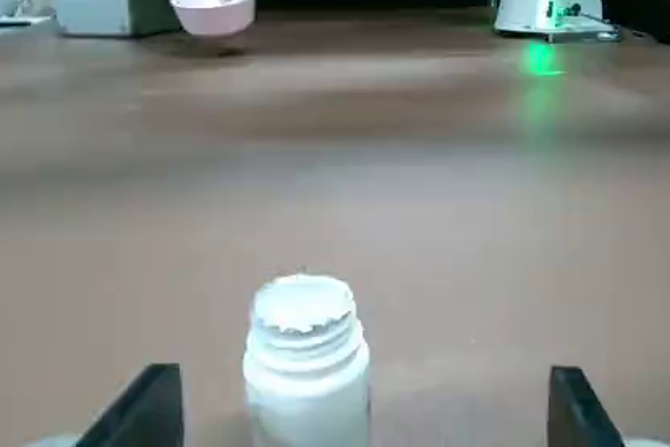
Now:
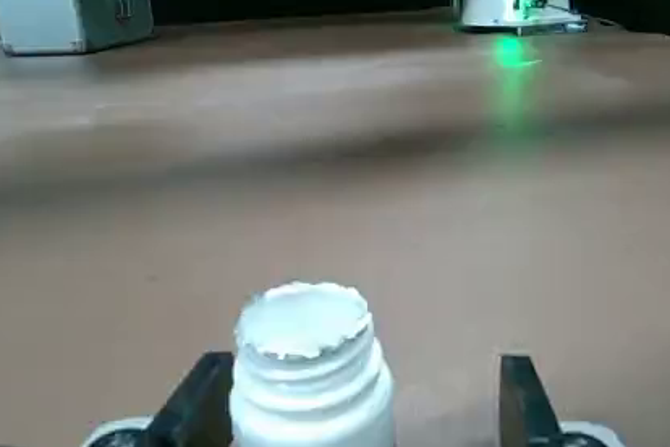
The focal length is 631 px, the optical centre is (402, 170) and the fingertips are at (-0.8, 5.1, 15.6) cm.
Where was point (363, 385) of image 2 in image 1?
[343, 356]
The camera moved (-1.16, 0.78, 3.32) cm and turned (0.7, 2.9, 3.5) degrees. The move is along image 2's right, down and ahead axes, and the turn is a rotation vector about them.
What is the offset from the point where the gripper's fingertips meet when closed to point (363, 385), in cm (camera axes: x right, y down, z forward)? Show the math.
Match in image 1: (343, 356)
Lens distortion: small
Corrected for the turn = (343, 356) rotated by (-0.7, -2.9, -3.5) degrees = (322, 370)
Parallax in x = 322 - 363 = -41 px
Pixels from centre = 322 - 402 = -80 px
Depth = (focal length × move right - pixels from centre × move ahead) / parallax = (631 × (-1.16) - (-80) × 3.32) / (-41) = (-731.96 - (-265.6)) / (-41) = -466.36 / (-41) = 11.4 cm
Right of the camera = (x - centre x) × depth / focal length = (363 - 402) × 11.4 / 631 = -0.7 cm
Down from the camera = (y - centre y) × depth / focal length = (385 - 170) × 11.4 / 631 = 3.9 cm
From the fingertips = (right, down, depth) - fingertips = (-0.7, 3.9, 11.4) - (-0.8, 5.1, 15.6) = (0.1, -1.2, -4.2) cm
Between the fingers? maybe
